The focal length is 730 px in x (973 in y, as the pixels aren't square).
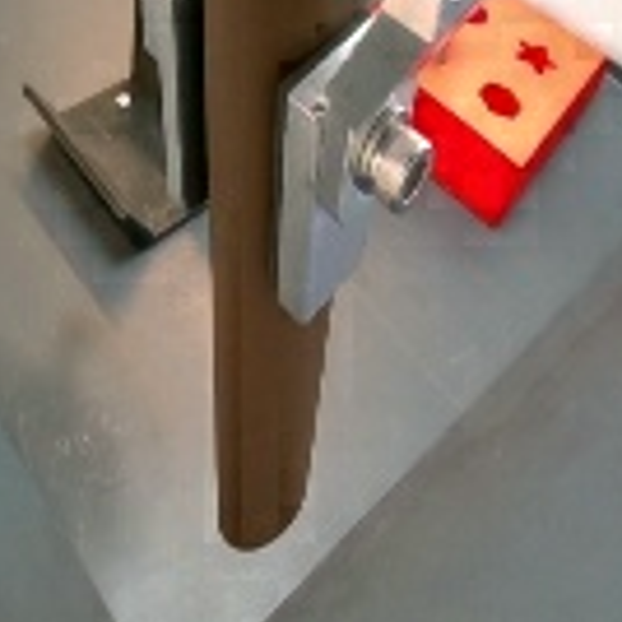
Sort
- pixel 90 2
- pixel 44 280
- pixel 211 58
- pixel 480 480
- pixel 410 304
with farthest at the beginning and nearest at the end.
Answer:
pixel 90 2, pixel 410 304, pixel 44 280, pixel 480 480, pixel 211 58

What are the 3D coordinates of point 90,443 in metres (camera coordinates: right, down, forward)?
(-0.130, 0.058, 0.414)

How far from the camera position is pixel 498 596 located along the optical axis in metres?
0.322

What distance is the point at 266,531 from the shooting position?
224 mm

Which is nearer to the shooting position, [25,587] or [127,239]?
[25,587]

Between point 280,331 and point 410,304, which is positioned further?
point 410,304

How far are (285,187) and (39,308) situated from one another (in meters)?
0.360

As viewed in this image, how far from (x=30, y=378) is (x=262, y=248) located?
319mm

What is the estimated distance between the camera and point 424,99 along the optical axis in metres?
0.589

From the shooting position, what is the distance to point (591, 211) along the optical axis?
0.639m

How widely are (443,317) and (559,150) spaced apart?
0.709 ft

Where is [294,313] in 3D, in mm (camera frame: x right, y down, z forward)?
(-4, 0, 151)

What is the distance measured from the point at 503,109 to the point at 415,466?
0.882 feet

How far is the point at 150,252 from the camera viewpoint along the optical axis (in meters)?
0.500

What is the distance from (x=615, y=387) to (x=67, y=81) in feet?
1.413

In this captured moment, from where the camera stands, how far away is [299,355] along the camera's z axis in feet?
0.581

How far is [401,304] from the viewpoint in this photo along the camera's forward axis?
53.2 centimetres

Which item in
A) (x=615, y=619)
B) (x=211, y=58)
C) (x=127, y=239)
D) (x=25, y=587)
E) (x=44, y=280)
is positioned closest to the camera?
(x=211, y=58)

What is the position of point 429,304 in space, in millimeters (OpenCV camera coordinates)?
(84, -3, 539)

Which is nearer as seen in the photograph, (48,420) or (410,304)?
(48,420)

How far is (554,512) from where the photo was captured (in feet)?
1.170

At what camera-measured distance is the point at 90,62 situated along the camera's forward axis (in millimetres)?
590

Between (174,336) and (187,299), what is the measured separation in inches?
1.04
